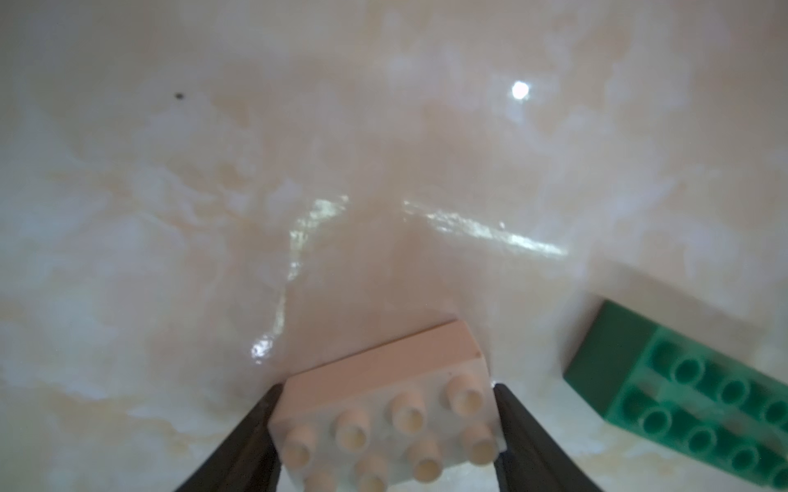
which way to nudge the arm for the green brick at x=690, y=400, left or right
That's right.

